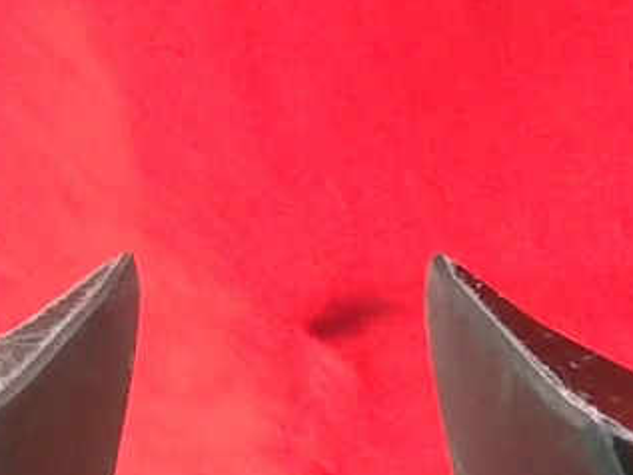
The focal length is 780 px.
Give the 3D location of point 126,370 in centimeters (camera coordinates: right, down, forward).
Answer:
(-3.4, 2.4, 14.2)

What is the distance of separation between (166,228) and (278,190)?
40 mm

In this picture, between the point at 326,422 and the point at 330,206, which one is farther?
the point at 326,422

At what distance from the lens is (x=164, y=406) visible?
261 mm

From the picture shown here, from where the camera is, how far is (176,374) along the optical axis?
257 mm

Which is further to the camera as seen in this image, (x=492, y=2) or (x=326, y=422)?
(x=326, y=422)

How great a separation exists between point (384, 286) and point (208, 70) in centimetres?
8.0

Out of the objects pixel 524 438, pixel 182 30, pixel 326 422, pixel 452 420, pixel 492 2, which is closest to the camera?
pixel 524 438

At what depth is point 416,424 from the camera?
238 millimetres

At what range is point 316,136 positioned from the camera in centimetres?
21.9

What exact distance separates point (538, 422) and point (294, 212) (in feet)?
0.477

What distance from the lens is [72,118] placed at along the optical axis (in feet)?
0.786

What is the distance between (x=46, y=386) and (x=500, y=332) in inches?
2.31

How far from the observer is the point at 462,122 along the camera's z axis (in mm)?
208

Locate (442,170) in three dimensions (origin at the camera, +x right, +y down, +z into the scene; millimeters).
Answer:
(34, -18, 213)

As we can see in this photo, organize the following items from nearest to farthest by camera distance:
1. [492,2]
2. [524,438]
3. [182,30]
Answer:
[524,438] → [492,2] → [182,30]

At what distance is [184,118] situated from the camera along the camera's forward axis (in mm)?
228

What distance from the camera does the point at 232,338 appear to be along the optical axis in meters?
0.247

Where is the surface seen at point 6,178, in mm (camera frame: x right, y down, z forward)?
(-102, -19, 251)

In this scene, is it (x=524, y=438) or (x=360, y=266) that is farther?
(x=360, y=266)

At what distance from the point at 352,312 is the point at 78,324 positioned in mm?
130

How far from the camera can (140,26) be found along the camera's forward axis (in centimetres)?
22.3
